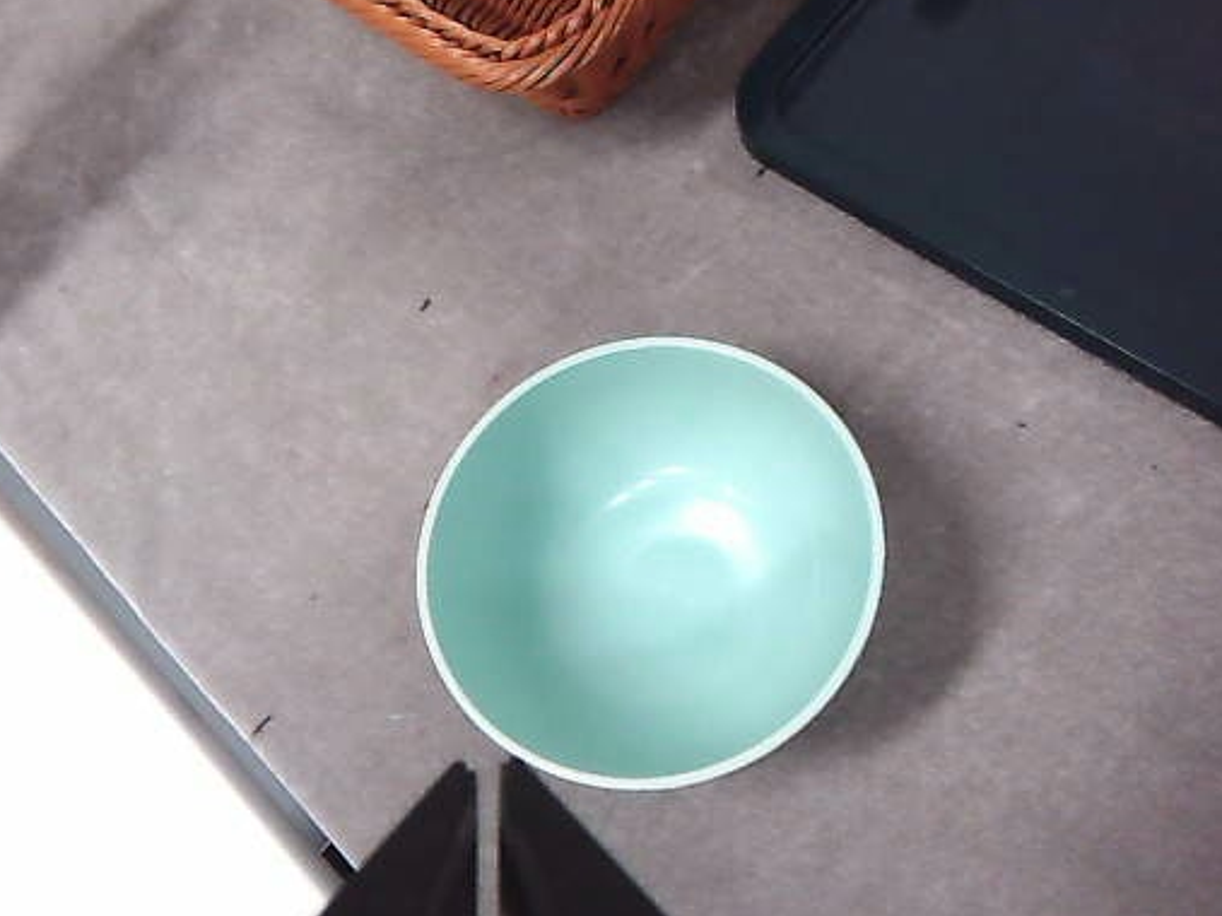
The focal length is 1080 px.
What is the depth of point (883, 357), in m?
0.327
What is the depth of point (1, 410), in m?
0.448
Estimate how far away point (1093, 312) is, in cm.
30.3
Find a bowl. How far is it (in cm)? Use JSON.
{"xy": [651, 560], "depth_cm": 33.1}
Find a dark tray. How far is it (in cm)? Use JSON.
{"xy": [1040, 157], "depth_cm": 32.4}
